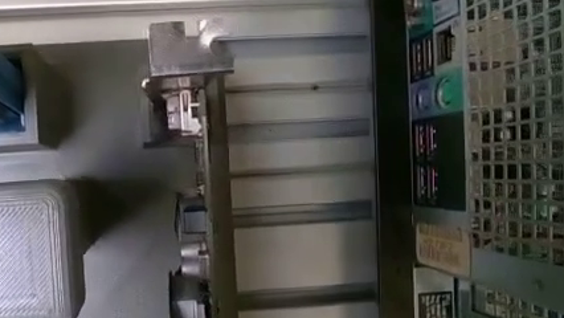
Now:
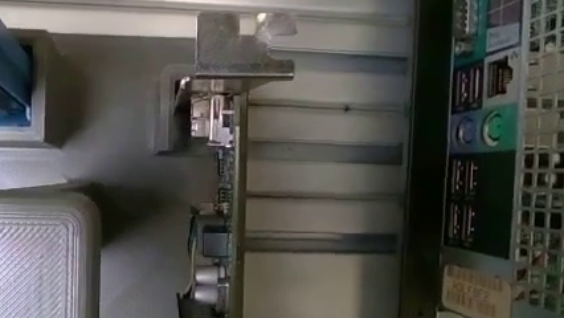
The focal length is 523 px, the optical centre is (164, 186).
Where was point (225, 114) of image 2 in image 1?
[193, 106]
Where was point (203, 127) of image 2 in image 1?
[178, 120]
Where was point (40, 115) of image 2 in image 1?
[33, 120]
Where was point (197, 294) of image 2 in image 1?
[184, 269]
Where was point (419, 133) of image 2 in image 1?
[383, 104]
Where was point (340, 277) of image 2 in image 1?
[324, 244]
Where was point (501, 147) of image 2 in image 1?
[452, 109]
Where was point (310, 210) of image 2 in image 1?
[291, 184]
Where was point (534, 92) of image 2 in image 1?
[474, 56]
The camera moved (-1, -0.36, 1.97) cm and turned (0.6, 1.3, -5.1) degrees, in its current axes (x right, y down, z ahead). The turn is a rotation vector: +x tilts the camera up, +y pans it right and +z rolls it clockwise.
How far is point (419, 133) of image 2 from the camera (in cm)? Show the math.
In image 1: (383, 104)
Lens distortion: small
Without the rotation = (383, 104) rotated by (-0.6, -1.3, 5.1) degrees = (375, 129)
Shift in x = 375 - 419 = -44 px
Pixels from centre = 375 - 164 = 211 px
Depth = (focal length · move right - pixels from centre · move ahead) / shift = (523 · (-1) - 211 · 1.97) / (-44) = (-523 - 415.67) / (-44) = -938.67 / (-44) = 21.3 cm
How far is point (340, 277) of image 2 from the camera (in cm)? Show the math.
In image 1: (324, 244)
Lens distortion: small
Without the rotation = (324, 244) rotated by (-0.6, -1.3, 5.1) degrees = (305, 263)
Shift in x = 305 - 340 = -35 px
Pixels from centre = 305 - 164 = 141 px
Depth = (focal length · move right - pixels from centre · move ahead) / shift = (523 · (-1) - 141 · 1.97) / (-35) = (-523 - 277.77) / (-35) = -800.77 / (-35) = 22.9 cm
